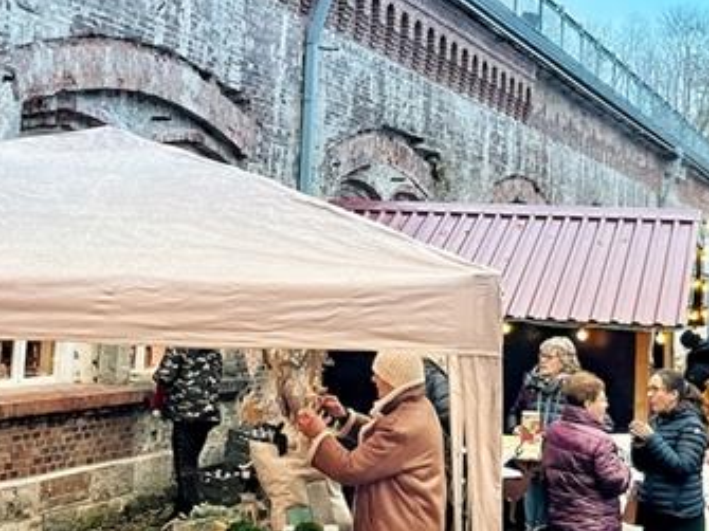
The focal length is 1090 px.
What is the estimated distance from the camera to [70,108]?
331 inches

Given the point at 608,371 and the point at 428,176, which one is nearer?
the point at 608,371

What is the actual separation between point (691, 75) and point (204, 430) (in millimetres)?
47954

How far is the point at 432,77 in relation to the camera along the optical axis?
15.4 m

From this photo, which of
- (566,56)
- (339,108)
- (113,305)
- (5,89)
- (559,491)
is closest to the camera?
(113,305)

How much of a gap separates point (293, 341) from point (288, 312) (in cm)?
11

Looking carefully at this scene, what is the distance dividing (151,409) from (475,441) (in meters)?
5.80

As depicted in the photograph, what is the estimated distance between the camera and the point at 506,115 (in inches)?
725

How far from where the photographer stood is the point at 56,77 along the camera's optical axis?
805 centimetres

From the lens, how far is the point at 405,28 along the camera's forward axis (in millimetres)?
14388

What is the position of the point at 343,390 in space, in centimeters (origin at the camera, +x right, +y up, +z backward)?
(-10, -114, -1028)

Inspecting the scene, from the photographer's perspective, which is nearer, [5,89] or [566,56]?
[5,89]

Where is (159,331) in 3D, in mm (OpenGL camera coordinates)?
(-729, -239, -4127)

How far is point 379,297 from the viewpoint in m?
4.15

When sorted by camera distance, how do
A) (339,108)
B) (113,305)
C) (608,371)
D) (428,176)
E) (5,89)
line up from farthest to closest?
(428,176) → (339,108) → (608,371) → (5,89) → (113,305)

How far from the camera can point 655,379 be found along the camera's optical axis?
6115mm

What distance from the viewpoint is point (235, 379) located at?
1080 centimetres

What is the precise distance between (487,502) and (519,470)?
3.17 metres

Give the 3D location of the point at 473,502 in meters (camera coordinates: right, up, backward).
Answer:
(0.48, -0.95, -4.52)

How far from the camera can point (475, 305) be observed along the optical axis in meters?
4.25

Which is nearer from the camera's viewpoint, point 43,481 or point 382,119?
point 43,481

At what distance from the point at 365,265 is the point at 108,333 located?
101 cm

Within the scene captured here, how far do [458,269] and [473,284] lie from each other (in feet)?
0.34
